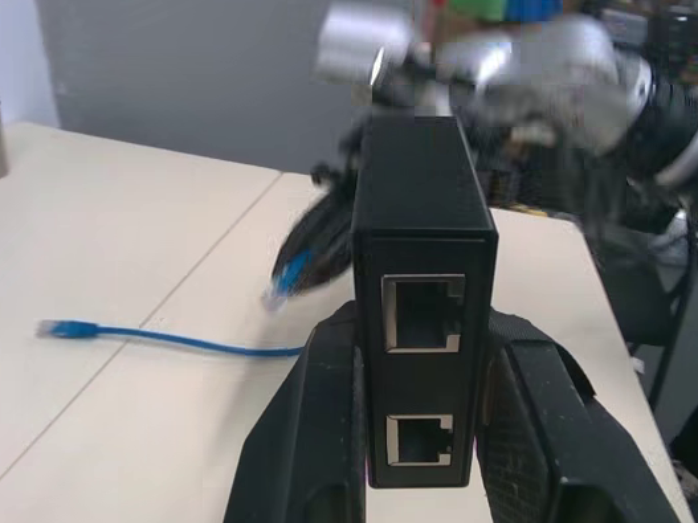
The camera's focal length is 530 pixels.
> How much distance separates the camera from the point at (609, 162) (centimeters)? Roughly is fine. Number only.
31
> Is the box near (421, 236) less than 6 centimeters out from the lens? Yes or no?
no
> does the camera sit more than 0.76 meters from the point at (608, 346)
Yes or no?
no
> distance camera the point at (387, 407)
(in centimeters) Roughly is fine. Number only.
8
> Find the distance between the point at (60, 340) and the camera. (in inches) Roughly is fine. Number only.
16
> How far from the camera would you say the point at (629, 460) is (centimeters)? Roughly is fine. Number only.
6
